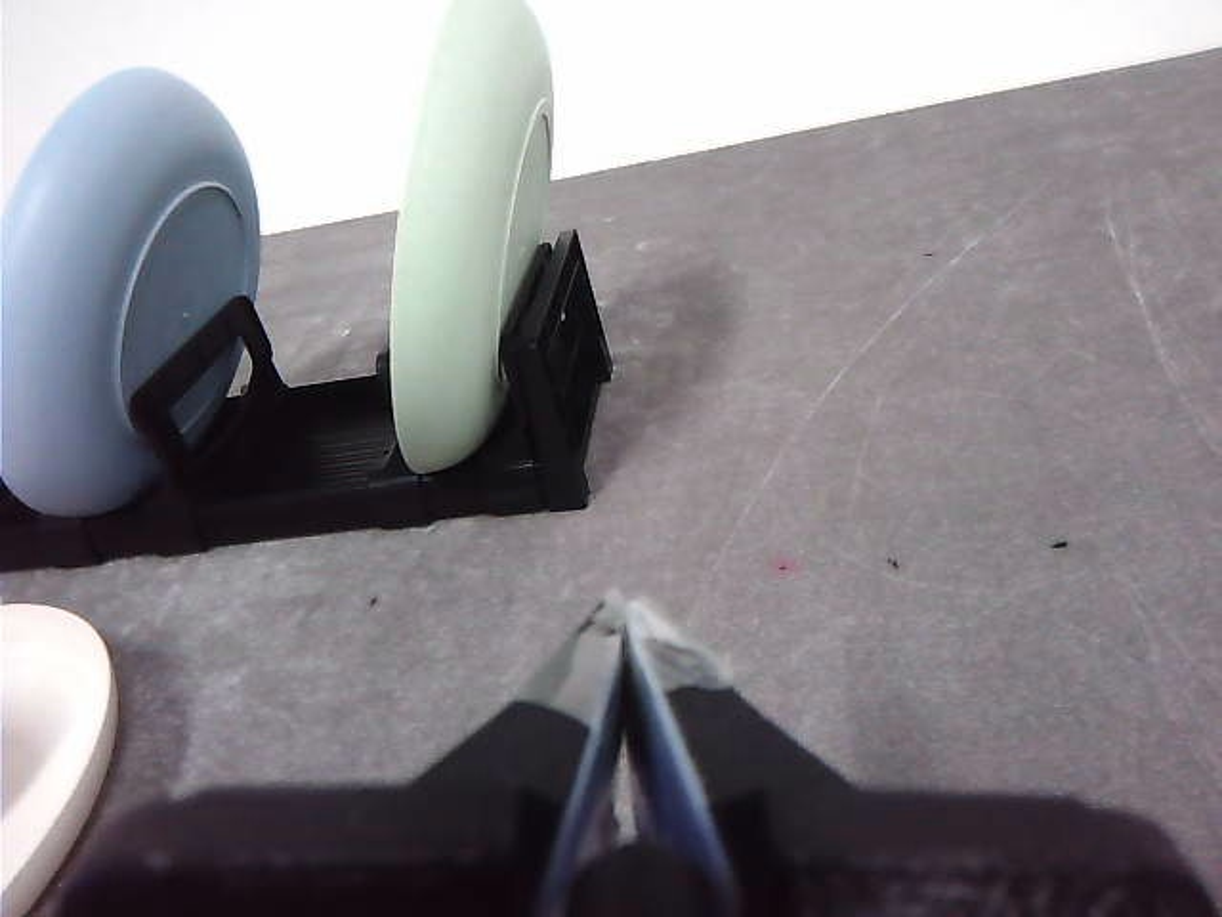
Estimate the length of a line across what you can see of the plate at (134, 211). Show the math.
Physical size: about 17.6 cm
Edge pixels: (129, 71), (129, 499)
Size in the image = 499 - 71 = 428 px
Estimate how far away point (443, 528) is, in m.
0.368
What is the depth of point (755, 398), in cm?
39.8
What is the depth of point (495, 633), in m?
0.309
